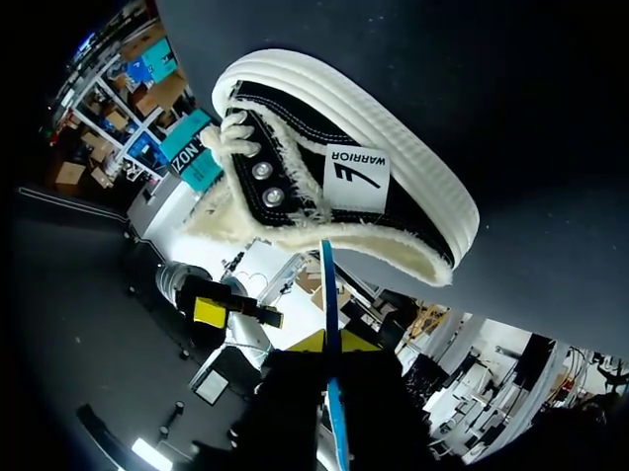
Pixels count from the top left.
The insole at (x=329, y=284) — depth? 98 millimetres
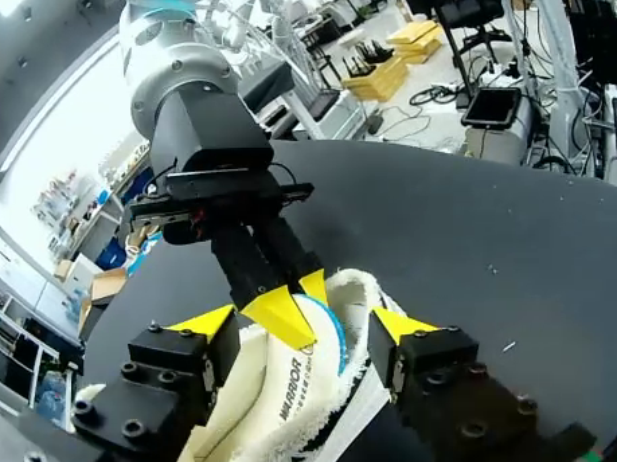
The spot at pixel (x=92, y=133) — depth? 3493 millimetres
